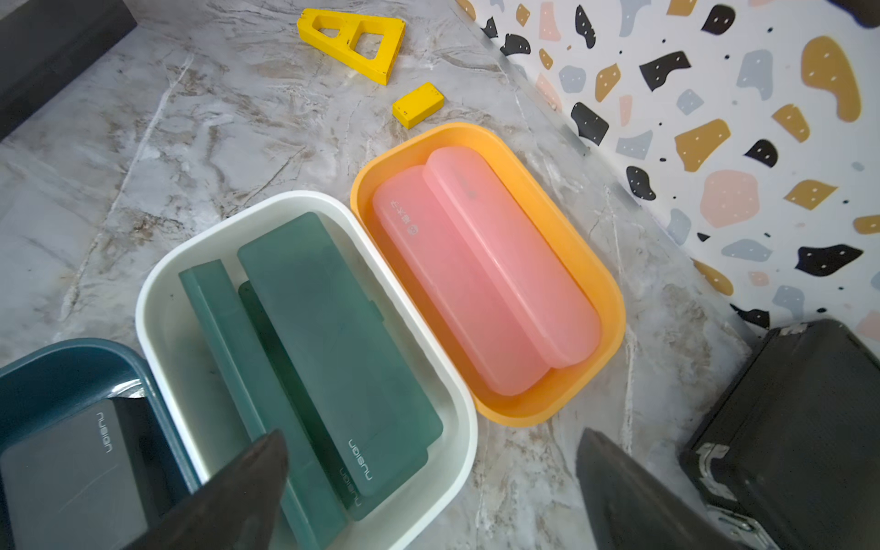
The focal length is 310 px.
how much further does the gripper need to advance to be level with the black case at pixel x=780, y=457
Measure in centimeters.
In the pointing direction, the distance still to close between the jaws and the black case at pixel x=780, y=457 is 9.5 cm.
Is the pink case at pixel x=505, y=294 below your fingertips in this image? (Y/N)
N.
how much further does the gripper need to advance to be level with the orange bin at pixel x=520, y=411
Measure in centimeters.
In the pointing direction, the distance still to close between the jaws and the orange bin at pixel x=520, y=411 is 10.3 cm.
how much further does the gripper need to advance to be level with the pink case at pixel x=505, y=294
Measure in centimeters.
In the pointing direction, the distance still to close between the jaws and the pink case at pixel x=505, y=294 is 16.2 cm.
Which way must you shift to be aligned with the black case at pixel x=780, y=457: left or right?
With the gripper as reference, the black case at pixel x=780, y=457 sits to the right.
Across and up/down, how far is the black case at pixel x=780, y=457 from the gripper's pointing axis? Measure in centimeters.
In gripper coordinates, pointing the fingers straight at the black case at pixel x=780, y=457 calls for a shift of 27.1 cm to the right and 14.0 cm down.
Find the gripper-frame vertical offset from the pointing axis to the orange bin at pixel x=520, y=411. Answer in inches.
The up/down offset of the orange bin at pixel x=520, y=411 from the tool axis, in the gripper's frame, is 4.1 in down.
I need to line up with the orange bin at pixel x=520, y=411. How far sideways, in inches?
Measured sideways from the fingers, the position of the orange bin at pixel x=520, y=411 is 2.6 in to the right.
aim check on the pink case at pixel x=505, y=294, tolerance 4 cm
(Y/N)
N
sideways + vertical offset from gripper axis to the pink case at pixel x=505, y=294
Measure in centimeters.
To center the pink case at pixel x=505, y=294 on the tool axis, the gripper moves 5.9 cm to the right and 4.3 cm down.
